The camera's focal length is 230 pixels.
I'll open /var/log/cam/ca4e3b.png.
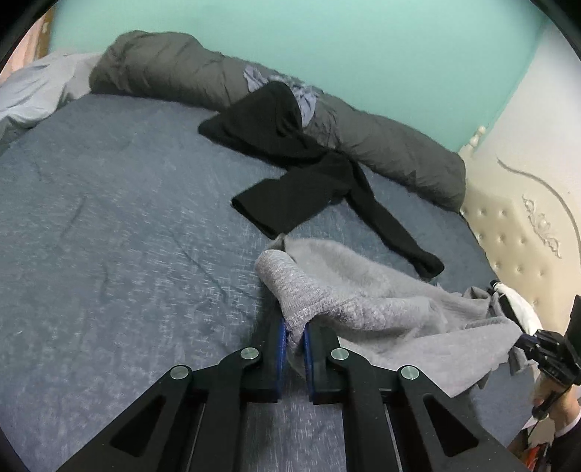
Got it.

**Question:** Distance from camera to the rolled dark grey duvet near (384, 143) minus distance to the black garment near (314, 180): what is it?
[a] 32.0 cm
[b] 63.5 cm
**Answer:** [a]

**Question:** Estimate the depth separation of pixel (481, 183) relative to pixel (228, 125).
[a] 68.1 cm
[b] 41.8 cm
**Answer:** [b]

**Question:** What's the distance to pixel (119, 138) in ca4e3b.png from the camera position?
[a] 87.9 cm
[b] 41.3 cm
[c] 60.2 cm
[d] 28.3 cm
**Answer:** [b]

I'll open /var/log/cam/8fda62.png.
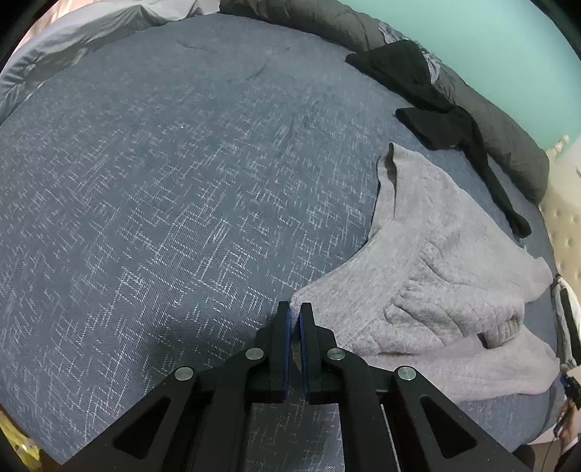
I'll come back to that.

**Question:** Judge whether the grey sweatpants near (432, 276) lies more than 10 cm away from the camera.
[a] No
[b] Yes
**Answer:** [b]

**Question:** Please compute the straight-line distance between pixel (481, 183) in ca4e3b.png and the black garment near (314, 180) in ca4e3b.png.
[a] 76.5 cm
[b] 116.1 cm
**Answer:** [b]

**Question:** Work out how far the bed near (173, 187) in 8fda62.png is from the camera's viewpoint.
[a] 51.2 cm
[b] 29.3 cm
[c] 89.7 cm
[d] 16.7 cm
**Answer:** [d]

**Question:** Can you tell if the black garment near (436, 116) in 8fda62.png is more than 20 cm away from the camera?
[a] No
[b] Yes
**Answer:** [b]

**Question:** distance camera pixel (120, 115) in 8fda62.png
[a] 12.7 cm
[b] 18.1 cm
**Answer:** [b]

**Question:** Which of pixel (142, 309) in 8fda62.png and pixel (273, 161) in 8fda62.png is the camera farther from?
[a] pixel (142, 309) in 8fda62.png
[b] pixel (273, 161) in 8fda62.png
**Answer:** [b]

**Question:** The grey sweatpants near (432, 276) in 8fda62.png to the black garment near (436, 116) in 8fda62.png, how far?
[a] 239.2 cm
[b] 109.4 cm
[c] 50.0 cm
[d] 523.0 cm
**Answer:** [c]

